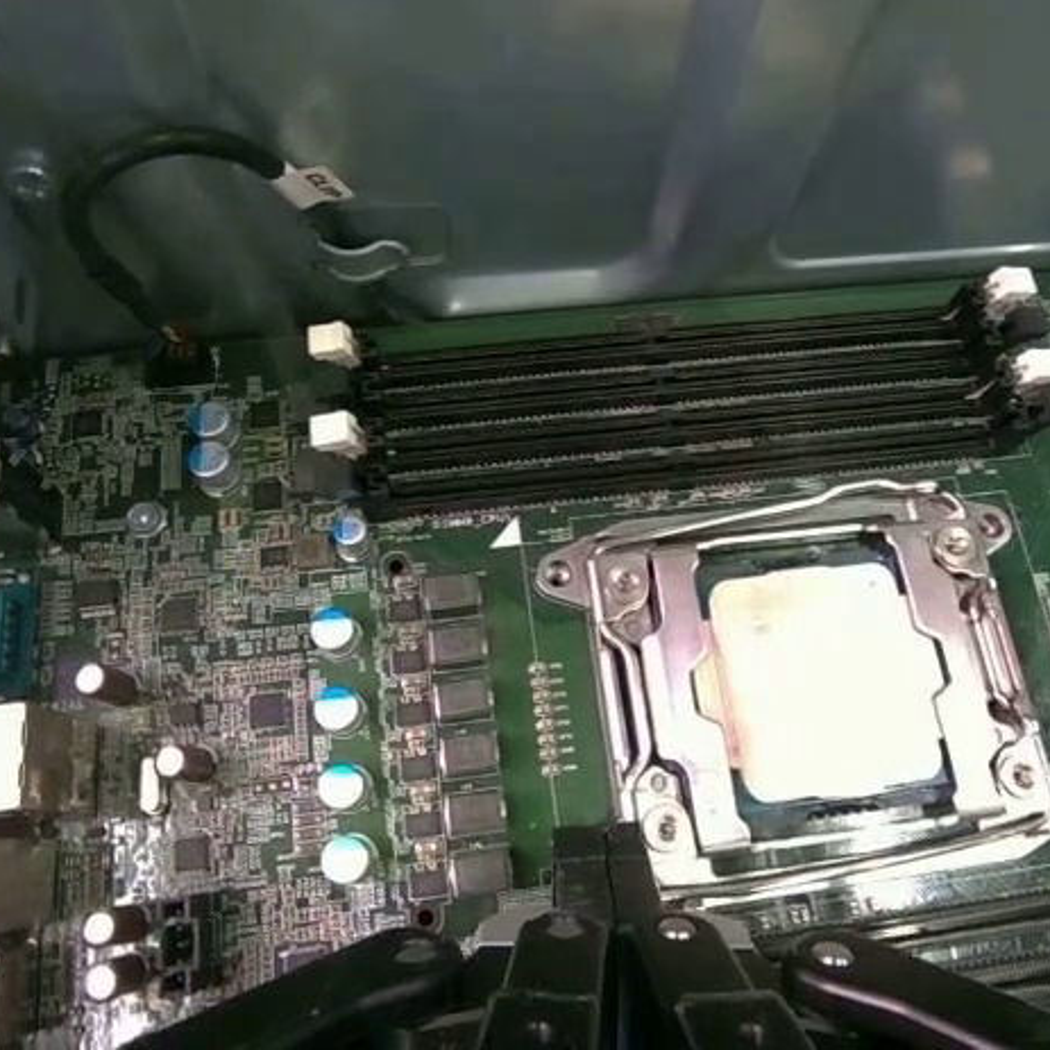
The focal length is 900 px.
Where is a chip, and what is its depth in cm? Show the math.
Position in the image: (477, 869)
Edge pixels: (450, 871), (511, 871)
Apparent size = 511 − 450 = 61 px
True size ≈ 1.1 cm
Depth = focal length × true size / apparent size = 900 × 1.1 / 61 = 16.2 cm
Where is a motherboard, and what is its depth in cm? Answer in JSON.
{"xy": [348, 681], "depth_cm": 17.3}
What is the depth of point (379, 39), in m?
0.137
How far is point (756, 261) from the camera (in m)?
0.201
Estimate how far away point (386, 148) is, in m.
0.159
